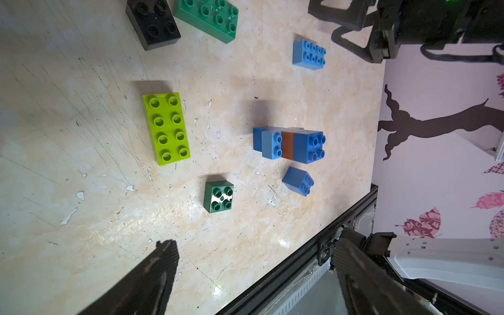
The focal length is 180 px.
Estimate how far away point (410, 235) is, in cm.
64.1
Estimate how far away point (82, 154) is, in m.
0.150
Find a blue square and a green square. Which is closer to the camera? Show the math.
Blue square: at (308, 139), depth ~ 19.2 cm
Green square: at (219, 192), depth ~ 21.8 cm
Compare the depths: 19.2 < 21.8
Closer to the camera: blue square
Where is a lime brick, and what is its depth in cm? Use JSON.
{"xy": [163, 107], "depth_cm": 16.6}
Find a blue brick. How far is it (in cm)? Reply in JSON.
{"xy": [308, 54], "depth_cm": 28.7}
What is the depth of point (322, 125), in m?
0.382
